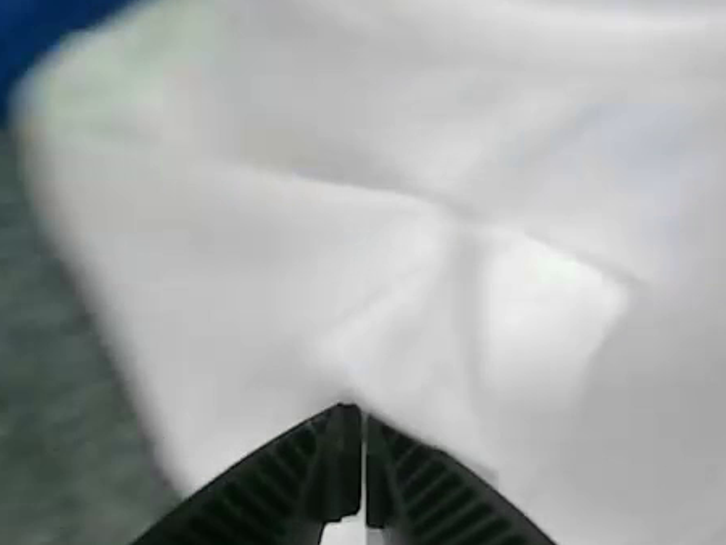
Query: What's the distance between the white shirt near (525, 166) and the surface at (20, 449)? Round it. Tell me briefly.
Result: About 12cm.
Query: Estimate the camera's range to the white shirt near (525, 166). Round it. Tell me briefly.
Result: 13cm or so.
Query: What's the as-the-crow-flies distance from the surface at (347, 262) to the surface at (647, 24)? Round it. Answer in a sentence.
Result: That's roughly 6cm.
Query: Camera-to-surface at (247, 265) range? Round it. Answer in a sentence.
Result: It's roughly 14cm from the lens.
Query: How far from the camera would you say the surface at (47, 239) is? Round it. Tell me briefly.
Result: Roughly 14cm from the viewpoint.
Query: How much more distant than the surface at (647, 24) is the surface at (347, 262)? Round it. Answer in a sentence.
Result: The gap is 2cm.
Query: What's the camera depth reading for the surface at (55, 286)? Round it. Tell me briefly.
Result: About 15cm.
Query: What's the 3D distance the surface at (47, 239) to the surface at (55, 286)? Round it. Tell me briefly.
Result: Roughly 1cm in a straight line.
